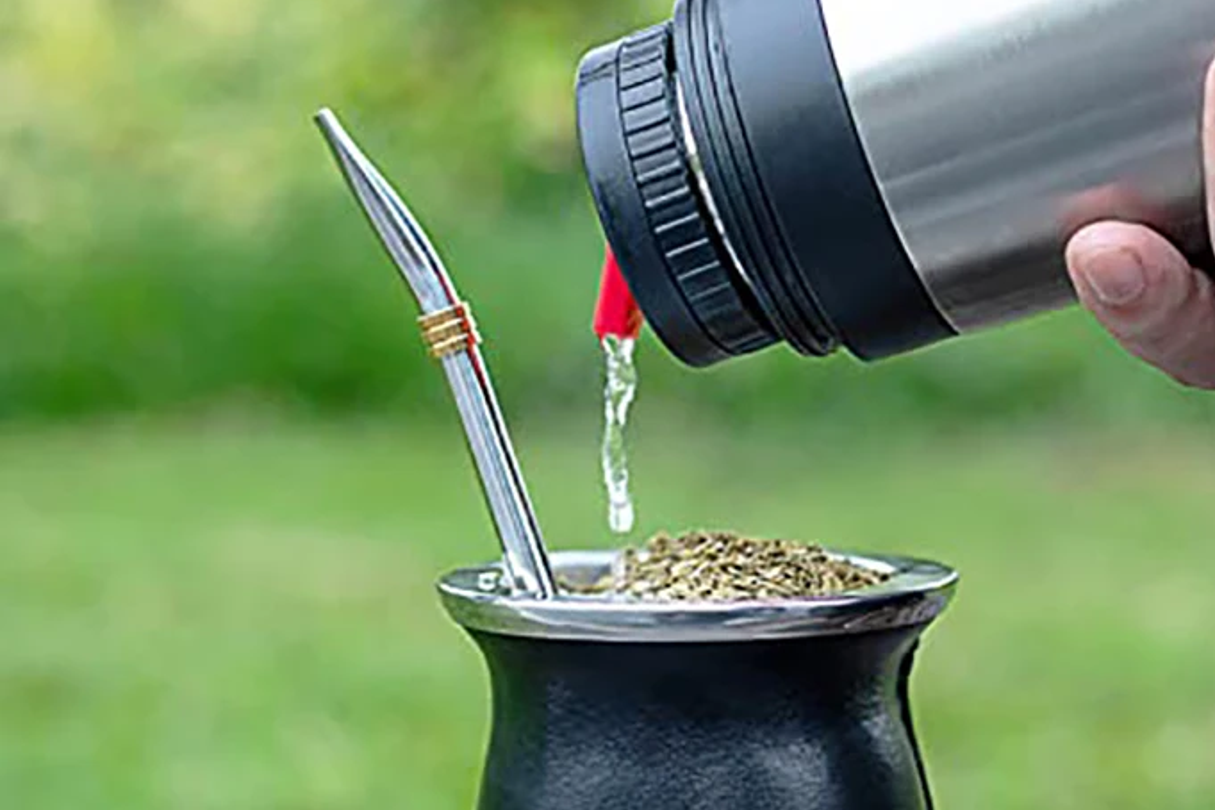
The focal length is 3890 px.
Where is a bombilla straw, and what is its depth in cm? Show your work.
Location: (454, 361)
Edges: (329, 111), (550, 596)
Size in pixels = sqrt((550 - 329)^2 + (596 - 111)^2) = 533 px
Physical size ≈ 9.7 cm
Depth = focal length * physical size / size in pixels = 3890 * 9.7 / 533 = 70.8 cm
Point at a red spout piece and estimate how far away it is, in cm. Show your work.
Location: (616, 305)
Edges: (607, 250), (621, 338)
Size in pixels = sqrt((621 - 607)^2 + (338 - 250)^2) = 89 px
Physical size ≈ 1.7 cm
Depth = focal length * physical size / size in pixels = 3890 * 1.7 / 89 = 74.3 cm
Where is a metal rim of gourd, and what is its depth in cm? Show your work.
Location: (694, 619)
Edges: (445, 605), (951, 598)
Size in pixels = sqrt((951 - 445)^2 + (605 - 598)^2) = 506 px
Physical size ≈ 8.8 cm
Depth = focal length * physical size / size in pixels = 3890 * 8.8 / 506 = 67.7 cm
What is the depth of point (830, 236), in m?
0.696
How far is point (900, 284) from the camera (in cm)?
70.7
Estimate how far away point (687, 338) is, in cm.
70.4
